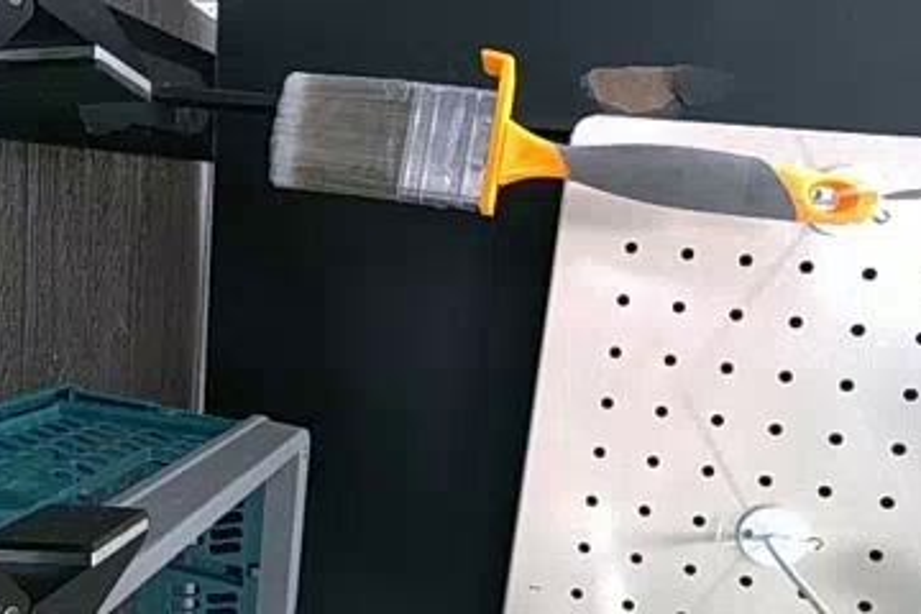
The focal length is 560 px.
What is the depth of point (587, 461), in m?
0.33
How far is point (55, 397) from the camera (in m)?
0.30
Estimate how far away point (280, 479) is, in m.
0.28
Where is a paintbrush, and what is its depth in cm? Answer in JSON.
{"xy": [379, 139], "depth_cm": 23.9}
